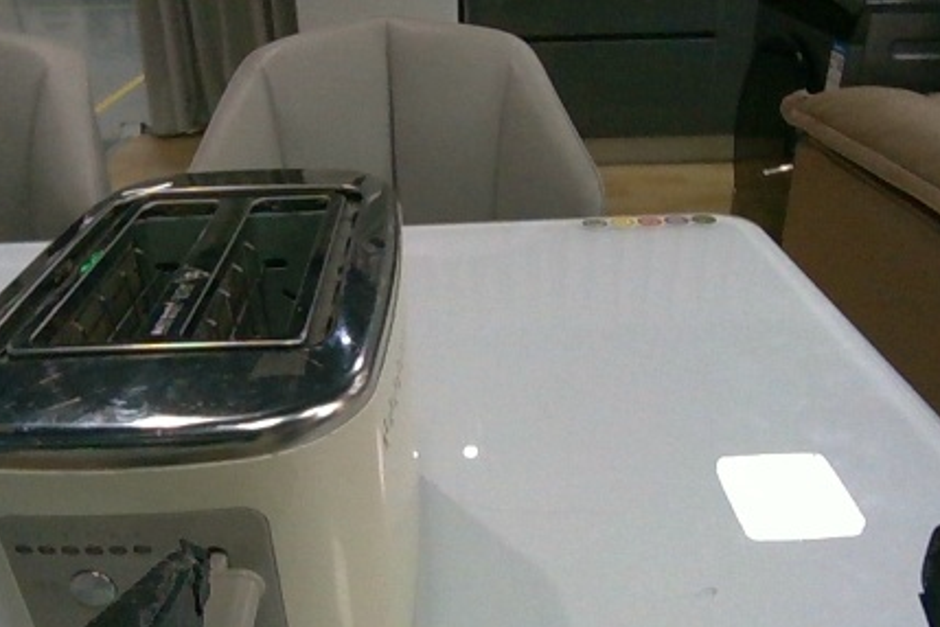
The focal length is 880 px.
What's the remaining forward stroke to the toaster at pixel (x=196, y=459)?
13.0 cm

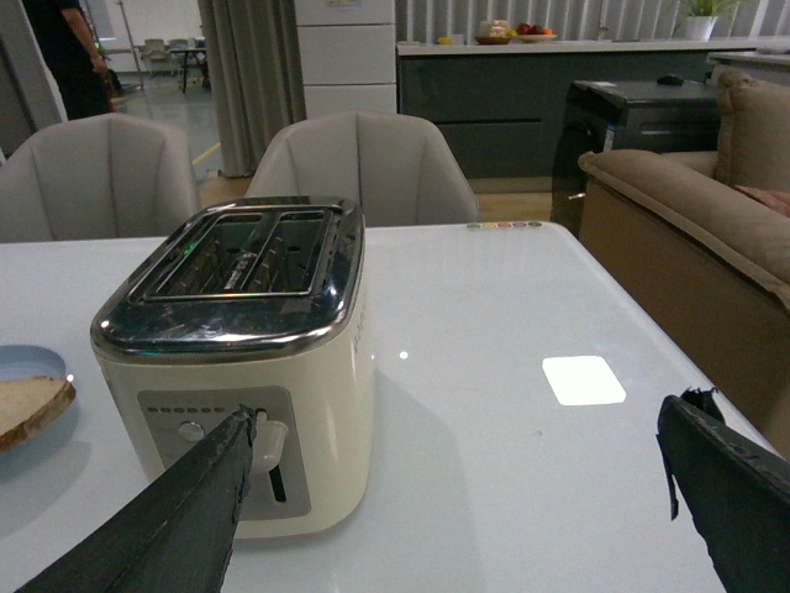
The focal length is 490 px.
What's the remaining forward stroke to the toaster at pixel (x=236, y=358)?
13.0 cm

